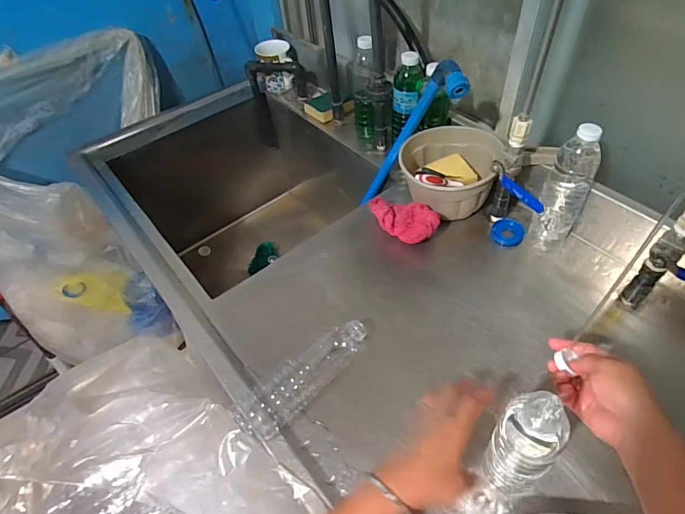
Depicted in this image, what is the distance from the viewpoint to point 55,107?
42.78 inches

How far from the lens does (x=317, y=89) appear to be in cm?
108.1

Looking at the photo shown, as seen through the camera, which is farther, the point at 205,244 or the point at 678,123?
the point at 205,244

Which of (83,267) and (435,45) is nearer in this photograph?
(435,45)

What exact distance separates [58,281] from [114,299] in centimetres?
15.3

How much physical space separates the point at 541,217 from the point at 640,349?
255 mm

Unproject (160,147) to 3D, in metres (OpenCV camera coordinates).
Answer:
(-0.440, -0.266, 1.034)

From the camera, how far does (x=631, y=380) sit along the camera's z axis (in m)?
0.37

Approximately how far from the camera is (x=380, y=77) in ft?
2.53

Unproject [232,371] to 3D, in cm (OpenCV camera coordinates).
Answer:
(-15.2, 16.1, 58.6)

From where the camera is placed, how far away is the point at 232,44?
3.972 ft

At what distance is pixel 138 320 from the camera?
1275 millimetres

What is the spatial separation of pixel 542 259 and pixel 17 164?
4.168 ft

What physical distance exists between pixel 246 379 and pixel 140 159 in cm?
66.1

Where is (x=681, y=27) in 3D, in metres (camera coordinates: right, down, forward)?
(0.581, -0.394, 0.657)

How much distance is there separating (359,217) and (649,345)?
0.52 m

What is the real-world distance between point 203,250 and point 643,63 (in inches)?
45.00

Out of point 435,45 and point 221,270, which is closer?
point 435,45

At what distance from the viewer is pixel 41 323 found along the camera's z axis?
120.4cm

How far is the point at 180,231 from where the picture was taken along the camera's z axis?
115.9 centimetres

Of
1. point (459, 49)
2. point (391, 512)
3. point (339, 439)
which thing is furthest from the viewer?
point (459, 49)

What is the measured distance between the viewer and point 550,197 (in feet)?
2.09

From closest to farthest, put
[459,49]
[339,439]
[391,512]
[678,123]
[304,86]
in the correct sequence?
[391,512], [339,439], [678,123], [459,49], [304,86]
